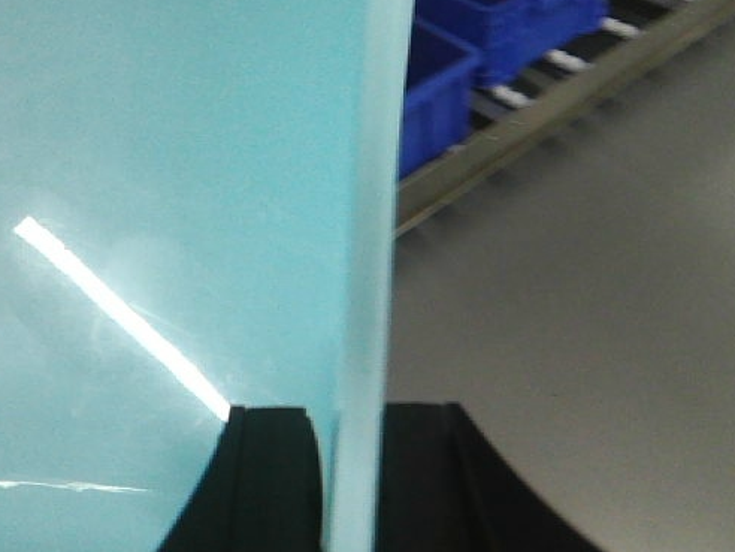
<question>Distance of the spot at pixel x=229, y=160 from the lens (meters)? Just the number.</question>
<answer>0.19</answer>
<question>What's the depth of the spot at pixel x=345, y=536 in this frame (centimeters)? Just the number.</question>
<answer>8</answer>
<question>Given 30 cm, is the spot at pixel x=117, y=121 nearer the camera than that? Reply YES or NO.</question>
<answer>YES</answer>
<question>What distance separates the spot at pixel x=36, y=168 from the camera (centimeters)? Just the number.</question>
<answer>19</answer>
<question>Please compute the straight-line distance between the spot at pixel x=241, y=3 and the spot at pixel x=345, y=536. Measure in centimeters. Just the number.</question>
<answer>14</answer>
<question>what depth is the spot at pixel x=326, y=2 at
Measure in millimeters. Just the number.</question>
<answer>185</answer>
